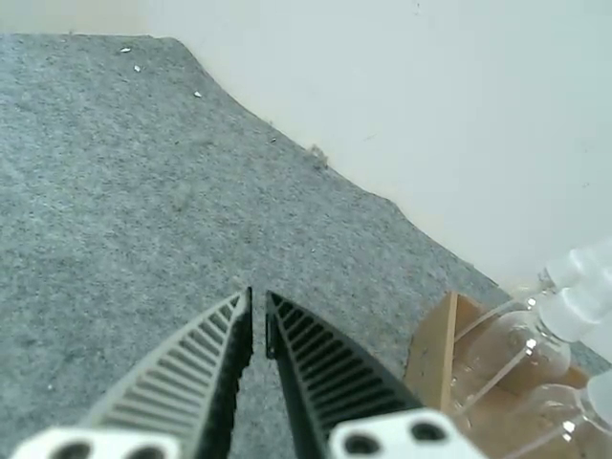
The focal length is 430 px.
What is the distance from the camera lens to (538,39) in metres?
0.385

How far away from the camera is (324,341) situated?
0.105 m

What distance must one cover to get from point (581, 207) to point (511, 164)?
77 mm

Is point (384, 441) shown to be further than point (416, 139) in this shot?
No

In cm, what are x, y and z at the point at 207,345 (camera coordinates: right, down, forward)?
(-2.3, 2.6, 10.1)

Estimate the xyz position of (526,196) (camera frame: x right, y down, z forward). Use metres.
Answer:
(0.226, -0.040, 0.441)

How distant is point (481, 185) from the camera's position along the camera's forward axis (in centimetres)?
46.1

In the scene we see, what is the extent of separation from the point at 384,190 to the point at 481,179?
0.110 meters

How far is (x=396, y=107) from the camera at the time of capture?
474 mm

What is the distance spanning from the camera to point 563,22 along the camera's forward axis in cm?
37.0

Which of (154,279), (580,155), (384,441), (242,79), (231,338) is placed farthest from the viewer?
(242,79)

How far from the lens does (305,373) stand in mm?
96

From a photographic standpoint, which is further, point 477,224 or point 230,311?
point 477,224

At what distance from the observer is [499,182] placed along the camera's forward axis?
0.450m

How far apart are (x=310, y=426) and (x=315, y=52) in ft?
1.591

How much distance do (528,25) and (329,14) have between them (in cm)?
20.2

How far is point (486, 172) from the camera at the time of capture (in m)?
0.453

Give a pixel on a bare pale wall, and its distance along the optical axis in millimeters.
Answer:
(430, 96), 452 millimeters
